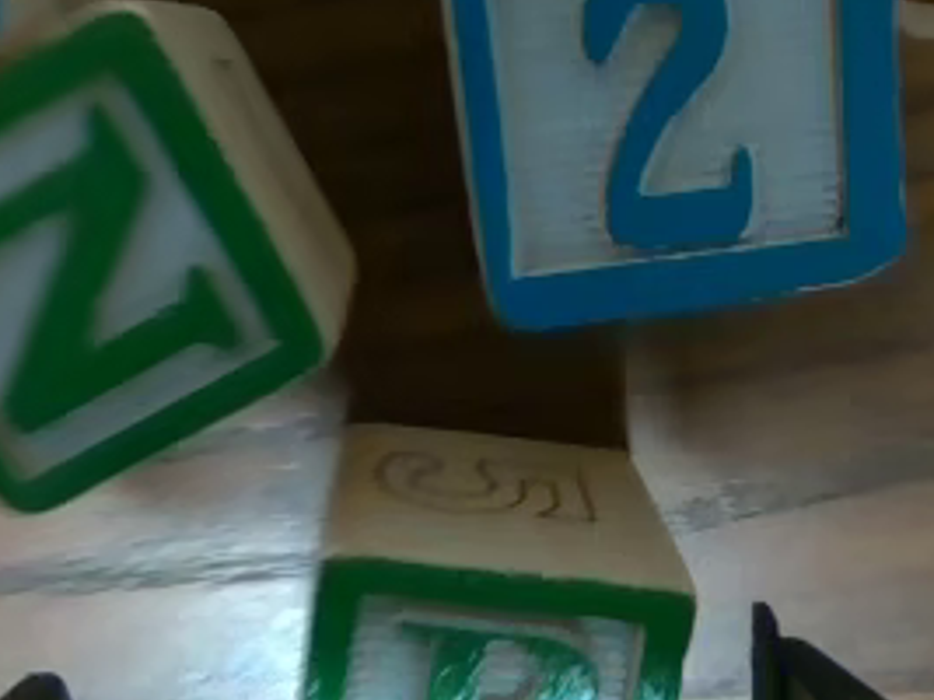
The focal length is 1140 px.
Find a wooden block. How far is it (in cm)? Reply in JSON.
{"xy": [508, 603], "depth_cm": 8.8}
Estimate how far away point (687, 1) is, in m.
0.075
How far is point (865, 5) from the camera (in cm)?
7.5
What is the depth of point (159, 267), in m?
0.081
